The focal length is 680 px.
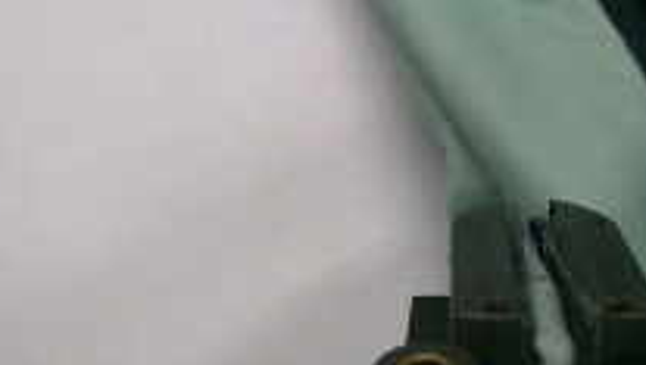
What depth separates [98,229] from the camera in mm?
163

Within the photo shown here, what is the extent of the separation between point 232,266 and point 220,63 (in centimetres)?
6.3

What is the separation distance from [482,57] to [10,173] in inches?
4.58

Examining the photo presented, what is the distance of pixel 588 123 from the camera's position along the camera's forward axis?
0.154 metres

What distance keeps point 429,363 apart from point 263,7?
149 millimetres

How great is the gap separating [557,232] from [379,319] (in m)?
0.051

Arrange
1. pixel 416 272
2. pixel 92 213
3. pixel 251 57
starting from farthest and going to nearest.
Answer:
pixel 251 57, pixel 92 213, pixel 416 272

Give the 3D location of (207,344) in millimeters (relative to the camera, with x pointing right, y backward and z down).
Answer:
(-22, -142, 33)

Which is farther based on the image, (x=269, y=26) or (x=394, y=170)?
(x=269, y=26)

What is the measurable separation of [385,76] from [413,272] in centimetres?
5.9

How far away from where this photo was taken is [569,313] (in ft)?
0.273

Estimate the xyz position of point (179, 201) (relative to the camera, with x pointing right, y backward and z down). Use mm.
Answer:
(-32, -165, 5)

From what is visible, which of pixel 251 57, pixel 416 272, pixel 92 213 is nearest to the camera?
pixel 416 272

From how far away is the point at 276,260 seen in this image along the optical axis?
0.151m

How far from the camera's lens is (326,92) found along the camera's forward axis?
0.588 ft

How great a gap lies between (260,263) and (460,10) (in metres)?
0.087

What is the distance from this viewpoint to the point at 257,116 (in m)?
0.177

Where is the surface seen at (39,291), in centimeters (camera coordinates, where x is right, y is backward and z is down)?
(-5.8, -15.6, 2.3)

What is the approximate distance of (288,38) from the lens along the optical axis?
0.193 m

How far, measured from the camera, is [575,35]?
0.571 ft

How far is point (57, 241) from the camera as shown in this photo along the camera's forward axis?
16.3 centimetres

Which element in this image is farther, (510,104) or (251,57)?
(251,57)
